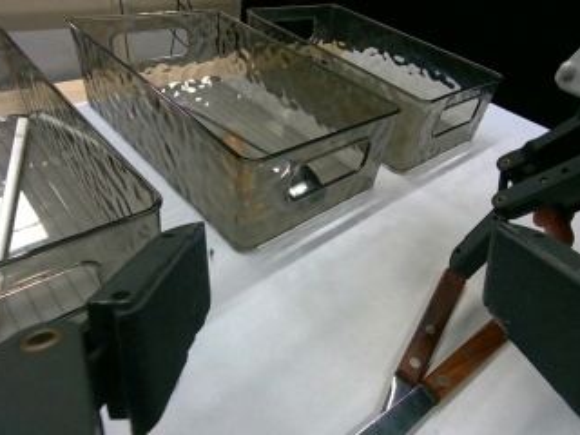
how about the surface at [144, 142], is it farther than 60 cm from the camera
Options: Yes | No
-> No
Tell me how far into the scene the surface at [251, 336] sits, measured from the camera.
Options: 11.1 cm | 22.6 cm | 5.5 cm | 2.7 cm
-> 22.6 cm
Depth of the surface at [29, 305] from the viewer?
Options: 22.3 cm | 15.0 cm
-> 22.3 cm
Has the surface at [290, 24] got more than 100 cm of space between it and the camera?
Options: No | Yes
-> No
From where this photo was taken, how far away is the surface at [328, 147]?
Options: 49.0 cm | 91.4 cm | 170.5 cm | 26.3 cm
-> 26.3 cm
